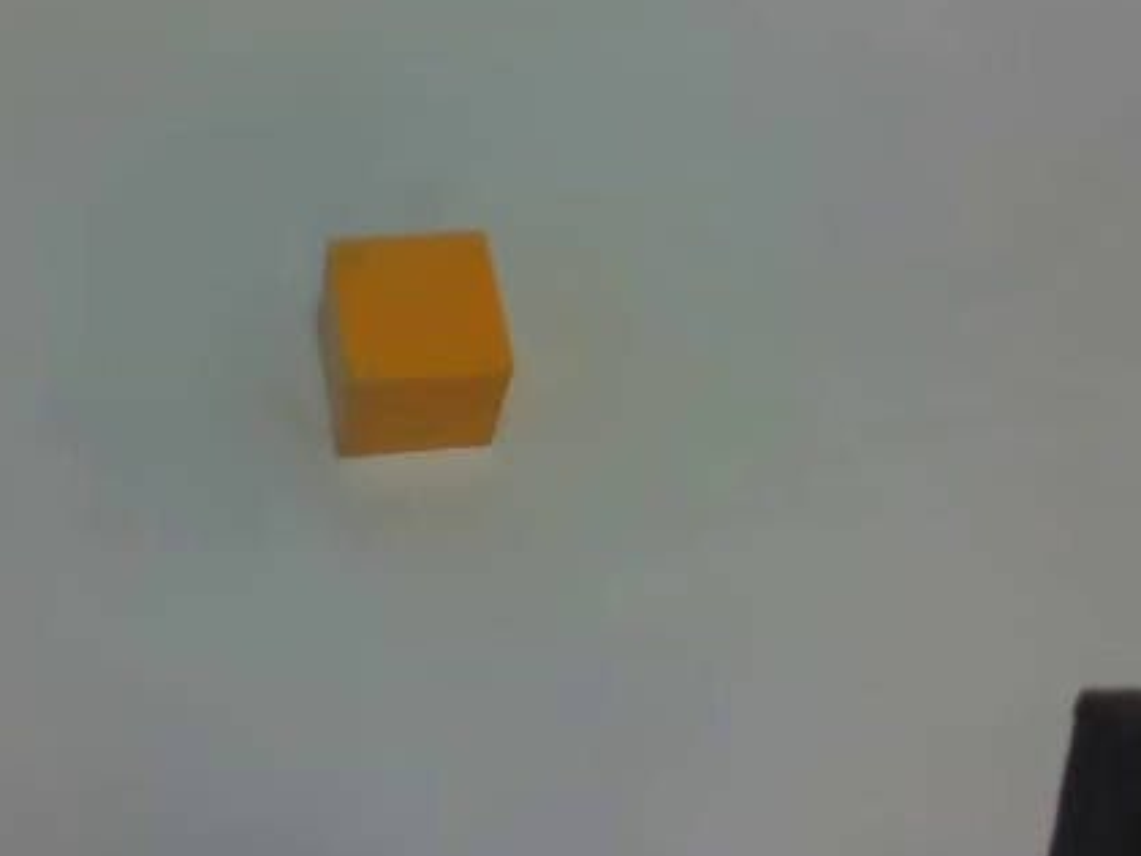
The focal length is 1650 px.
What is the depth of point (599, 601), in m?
0.392
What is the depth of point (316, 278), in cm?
43.7
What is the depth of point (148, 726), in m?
0.370
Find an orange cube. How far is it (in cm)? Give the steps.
Pixel: (417, 335)
Edges: (406, 237), (424, 448)
Apparent size = sqrt((424 - 406)^2 + (448 - 237)^2) = 212 px
Actual size: about 5.2 cm
Distance from the camera = focal length * actual size / apparent size = 1650 * 5.2 / 212 = 40.5 cm
